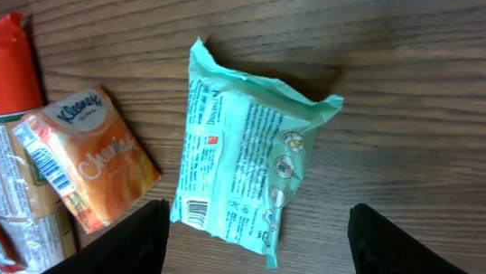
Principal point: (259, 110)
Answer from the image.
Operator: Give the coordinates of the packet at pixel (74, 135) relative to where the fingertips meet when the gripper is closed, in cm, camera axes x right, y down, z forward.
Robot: (-10.1, -2.1, 6.5)
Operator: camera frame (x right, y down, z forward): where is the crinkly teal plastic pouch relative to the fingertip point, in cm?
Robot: (-0.3, -2.9, 4.9)
